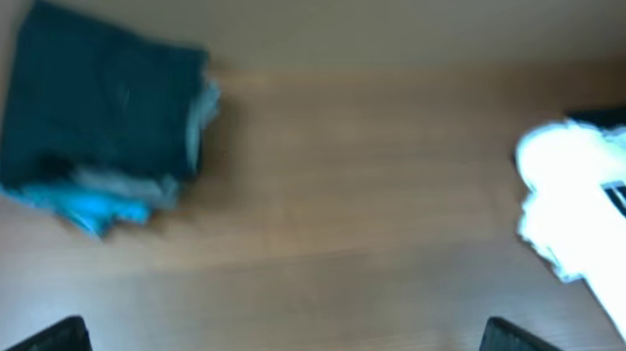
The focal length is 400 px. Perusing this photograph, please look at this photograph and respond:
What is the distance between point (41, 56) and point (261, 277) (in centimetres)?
41.5

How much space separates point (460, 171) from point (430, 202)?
0.090 metres

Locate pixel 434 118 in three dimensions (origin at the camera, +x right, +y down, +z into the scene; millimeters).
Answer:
(220, -104, 757)

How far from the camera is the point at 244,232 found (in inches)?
22.52

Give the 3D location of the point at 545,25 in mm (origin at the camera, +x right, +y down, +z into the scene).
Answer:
(438, -283, 796)

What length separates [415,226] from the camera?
0.619 meters

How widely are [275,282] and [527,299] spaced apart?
358 millimetres

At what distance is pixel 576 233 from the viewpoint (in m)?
0.645

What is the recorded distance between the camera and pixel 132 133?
479 mm

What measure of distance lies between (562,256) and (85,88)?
0.718 m

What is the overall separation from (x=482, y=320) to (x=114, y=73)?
0.599 metres

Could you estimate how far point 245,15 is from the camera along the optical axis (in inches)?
25.67

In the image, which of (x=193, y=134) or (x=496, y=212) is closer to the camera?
(x=193, y=134)

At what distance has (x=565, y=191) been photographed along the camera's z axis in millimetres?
689

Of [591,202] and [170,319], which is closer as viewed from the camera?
[170,319]

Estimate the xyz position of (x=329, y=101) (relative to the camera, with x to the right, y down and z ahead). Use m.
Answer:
(0.029, -0.135, 0.745)

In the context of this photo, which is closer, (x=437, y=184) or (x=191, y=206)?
(x=191, y=206)

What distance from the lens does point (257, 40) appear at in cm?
70.0

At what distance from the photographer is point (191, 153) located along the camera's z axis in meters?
0.501

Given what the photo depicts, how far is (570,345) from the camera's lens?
549mm

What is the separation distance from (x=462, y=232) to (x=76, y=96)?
1.893 ft

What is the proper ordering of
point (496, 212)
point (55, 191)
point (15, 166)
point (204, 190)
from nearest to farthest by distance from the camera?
point (15, 166) → point (55, 191) → point (204, 190) → point (496, 212)

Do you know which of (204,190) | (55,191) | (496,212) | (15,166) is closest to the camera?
(15,166)
